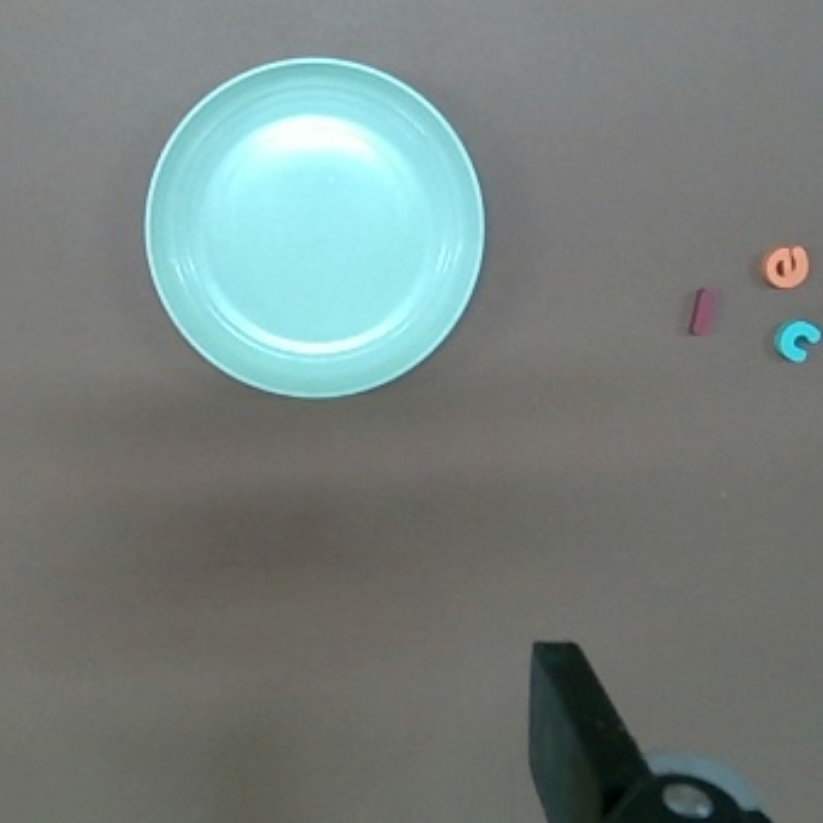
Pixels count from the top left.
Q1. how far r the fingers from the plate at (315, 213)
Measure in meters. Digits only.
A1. 0.417

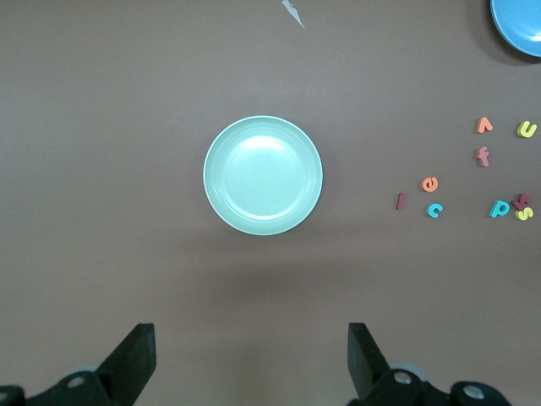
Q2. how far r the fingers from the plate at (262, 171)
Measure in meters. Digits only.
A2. 0.411

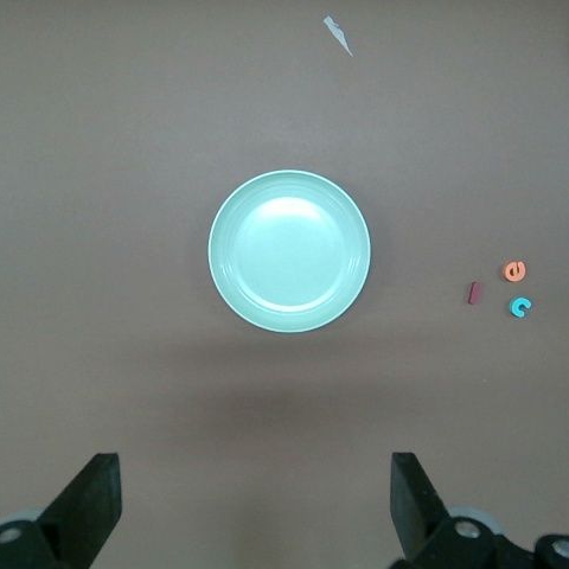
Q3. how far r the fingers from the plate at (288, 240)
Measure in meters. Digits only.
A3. 0.429

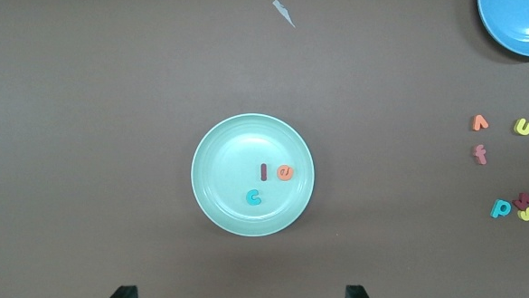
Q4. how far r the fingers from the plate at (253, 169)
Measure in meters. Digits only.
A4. 0.416

